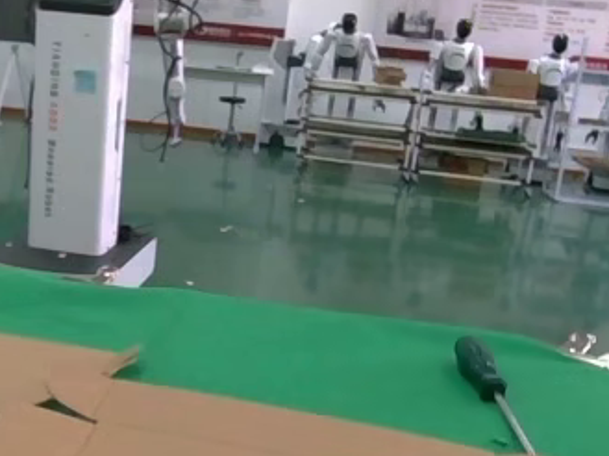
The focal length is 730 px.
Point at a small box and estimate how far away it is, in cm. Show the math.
Location: (508, 82)
Endpoints: (492, 82), (538, 87)
Apparent size = sqrt((538 - 492)^2 + (87 - 82)^2) = 46 px
Physical size ≈ 37.0 cm
Depth = focal length * physical size / apparent size = 730 * 37.0 / 46 = 587.2 cm
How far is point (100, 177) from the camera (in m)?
2.541
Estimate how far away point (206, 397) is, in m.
0.456
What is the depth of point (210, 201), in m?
4.843
